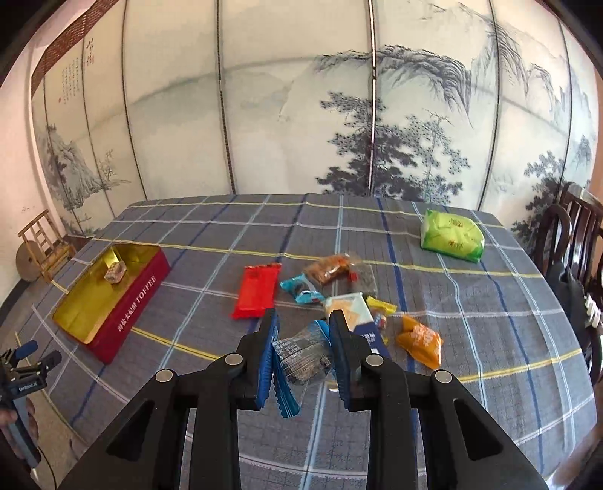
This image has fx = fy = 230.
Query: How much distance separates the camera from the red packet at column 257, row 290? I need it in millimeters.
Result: 337
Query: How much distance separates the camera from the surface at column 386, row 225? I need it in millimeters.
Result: 497
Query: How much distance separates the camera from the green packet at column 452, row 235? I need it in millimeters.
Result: 384
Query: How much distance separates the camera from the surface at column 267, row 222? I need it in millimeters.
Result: 530
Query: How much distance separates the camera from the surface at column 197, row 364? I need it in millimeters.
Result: 250
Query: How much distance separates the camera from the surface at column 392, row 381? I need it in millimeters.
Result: 62
